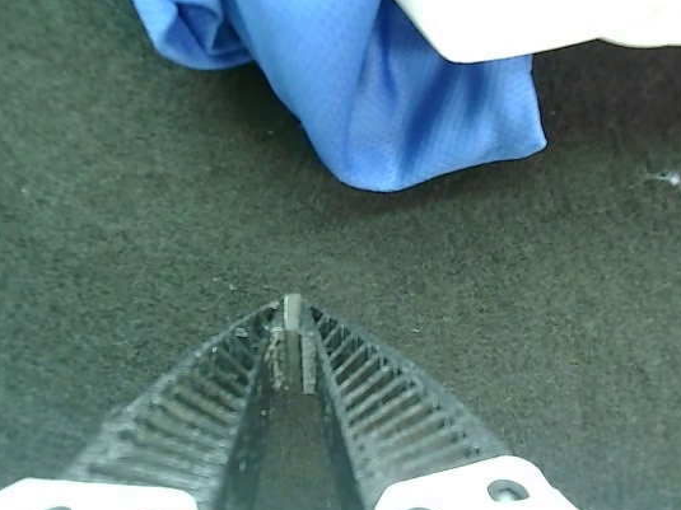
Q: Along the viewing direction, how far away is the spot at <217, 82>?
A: around 16.3 cm
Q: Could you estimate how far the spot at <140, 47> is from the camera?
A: around 16.3 cm
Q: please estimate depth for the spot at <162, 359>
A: around 16.5 cm
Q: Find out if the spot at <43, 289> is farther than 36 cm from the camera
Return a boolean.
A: false
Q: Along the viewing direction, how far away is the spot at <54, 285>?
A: around 16.6 cm
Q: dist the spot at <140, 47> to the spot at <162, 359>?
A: around 8.8 cm
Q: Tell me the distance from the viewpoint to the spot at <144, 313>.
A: around 16.5 cm
